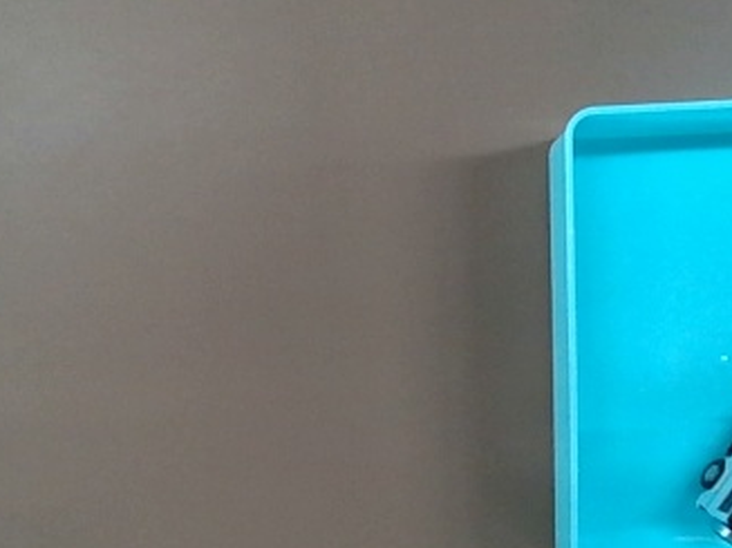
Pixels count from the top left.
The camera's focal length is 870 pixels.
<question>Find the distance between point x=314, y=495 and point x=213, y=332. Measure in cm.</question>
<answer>13.0</answer>
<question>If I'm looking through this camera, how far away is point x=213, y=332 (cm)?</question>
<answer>57.0</answer>
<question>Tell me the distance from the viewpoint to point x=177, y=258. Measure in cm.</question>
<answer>56.6</answer>
